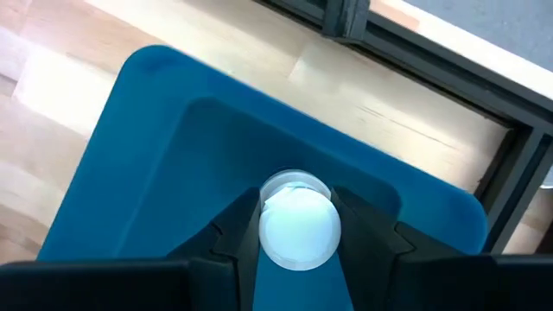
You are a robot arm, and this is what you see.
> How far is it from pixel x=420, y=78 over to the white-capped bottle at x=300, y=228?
5.9 inches
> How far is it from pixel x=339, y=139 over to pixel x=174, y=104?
4.4 inches
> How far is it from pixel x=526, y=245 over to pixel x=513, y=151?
2.6 inches
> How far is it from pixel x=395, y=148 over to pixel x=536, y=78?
4.0 inches
